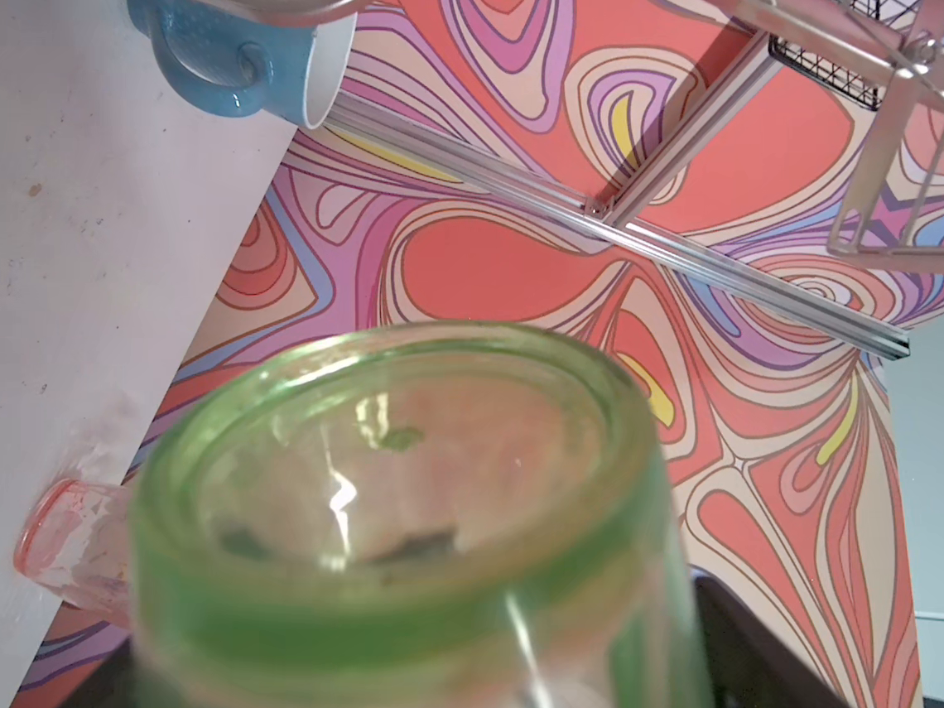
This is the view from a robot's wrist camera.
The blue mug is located 266 mm from the end effector's fingertips.
